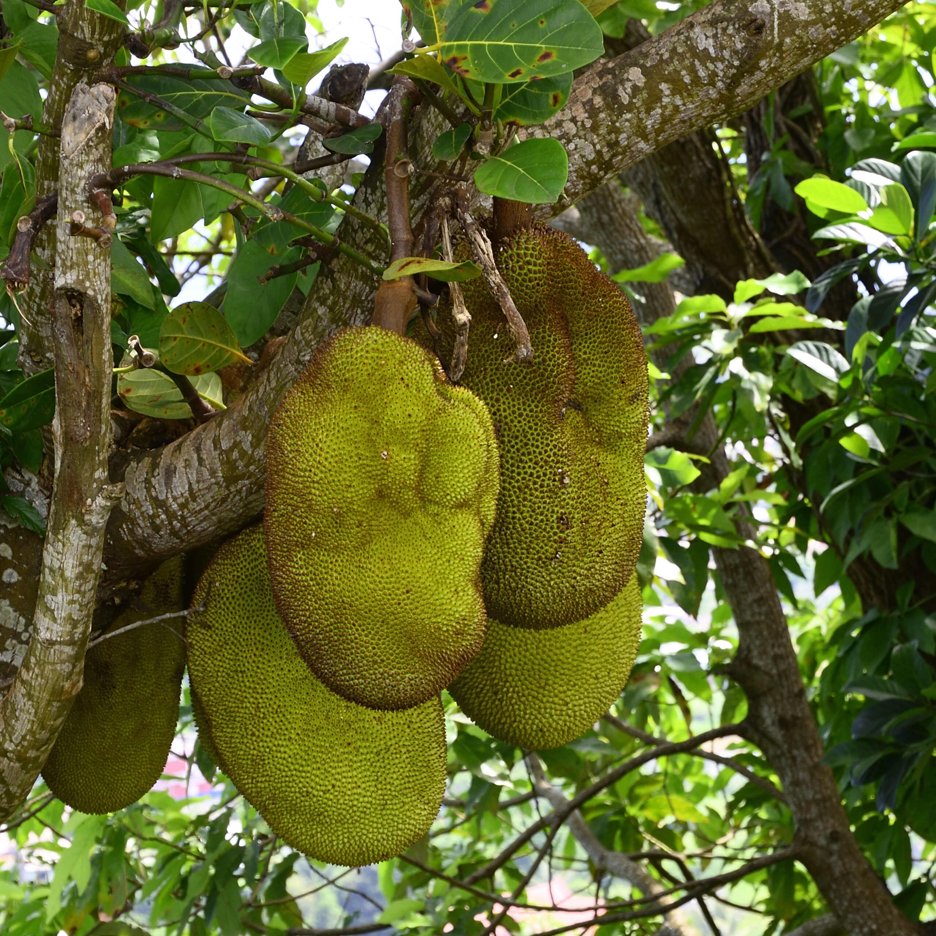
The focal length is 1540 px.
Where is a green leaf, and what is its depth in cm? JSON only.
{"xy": [254, 295], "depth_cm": 180.3}
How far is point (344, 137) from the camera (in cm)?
161.6
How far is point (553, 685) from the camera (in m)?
1.739
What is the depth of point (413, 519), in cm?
150.7
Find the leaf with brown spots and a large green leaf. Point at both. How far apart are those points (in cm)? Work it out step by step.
Leaf with brown spots: pixel (197, 340), depth ≈ 169.0 cm
Large green leaf: pixel (178, 96), depth ≈ 161.8 cm
Offset in the image plane ≈ 25.0 cm
Depth offset = 169.0 − 161.8 = 7.2 cm
Distance = √(offset in the image plane² + depth offset²) = √(25.0² + 7.2²) = 26.0 cm
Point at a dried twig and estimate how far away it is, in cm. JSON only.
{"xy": [494, 282], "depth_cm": 152.6}
